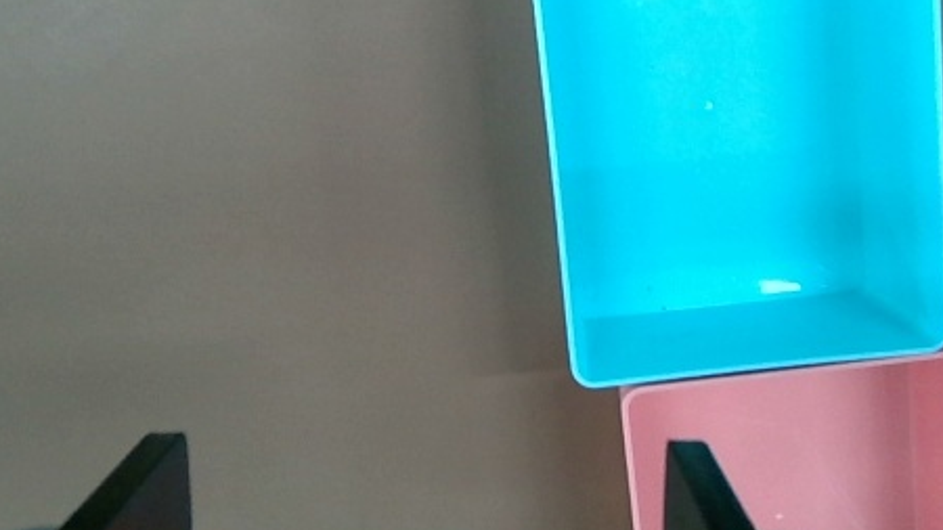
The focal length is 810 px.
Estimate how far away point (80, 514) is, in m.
0.120
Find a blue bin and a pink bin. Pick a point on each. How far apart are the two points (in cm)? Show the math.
Blue bin: pixel (736, 1), depth ≈ 57.9 cm
Pink bin: pixel (870, 461), depth ≈ 62.3 cm
Gap across the image ≈ 36.7 cm
Depth gap = 62.3 - 57.9 = 4.4 cm
Total distance = √(gap across the image² + depth gap²) = √(36.7² + 4.4²) = 37.0 cm
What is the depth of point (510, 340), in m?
0.616
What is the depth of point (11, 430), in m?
0.632
